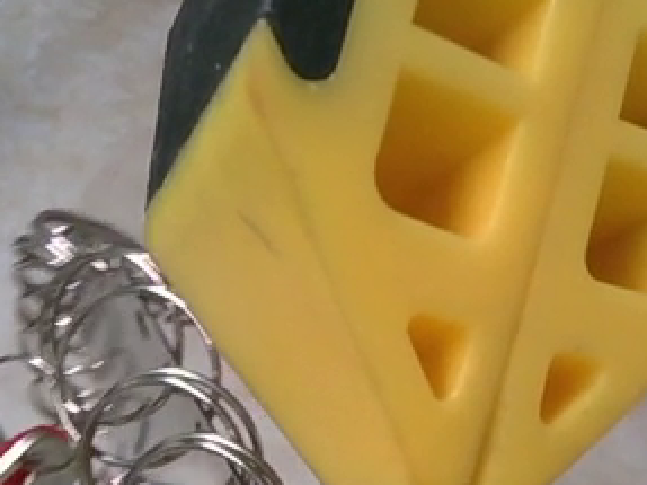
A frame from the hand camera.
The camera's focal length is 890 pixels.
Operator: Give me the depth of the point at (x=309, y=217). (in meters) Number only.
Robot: 0.063
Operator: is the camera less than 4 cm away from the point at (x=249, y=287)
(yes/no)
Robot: no
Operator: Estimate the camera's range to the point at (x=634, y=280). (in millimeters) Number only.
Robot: 76
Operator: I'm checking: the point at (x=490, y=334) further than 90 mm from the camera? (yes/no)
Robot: no
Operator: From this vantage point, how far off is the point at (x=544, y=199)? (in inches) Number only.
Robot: 2.7
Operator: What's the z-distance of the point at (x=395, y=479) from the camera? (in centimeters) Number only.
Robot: 6.8
